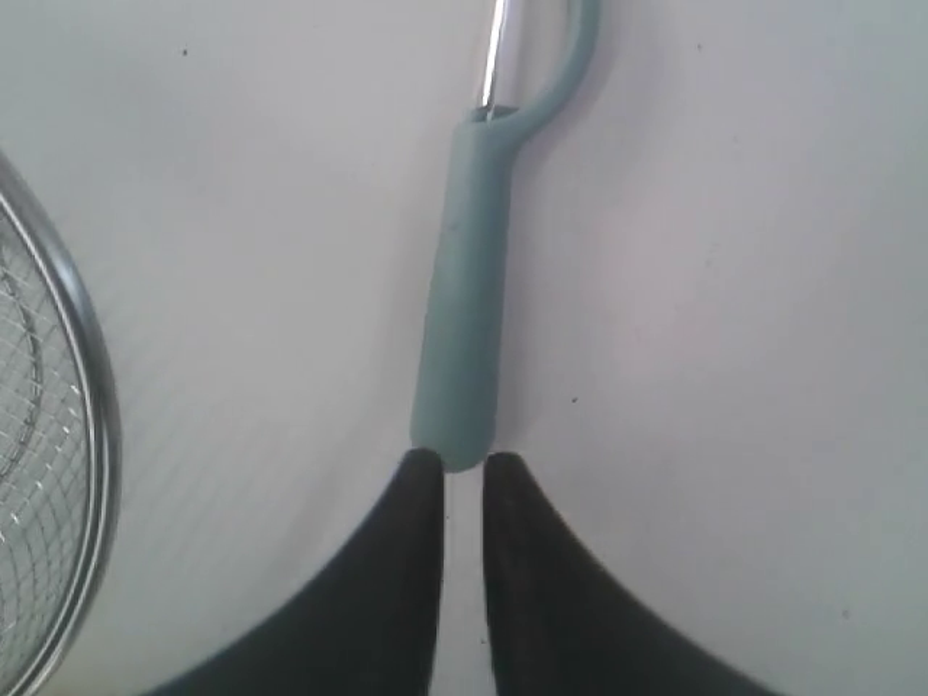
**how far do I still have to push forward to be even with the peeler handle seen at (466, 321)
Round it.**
About 8 centimetres.

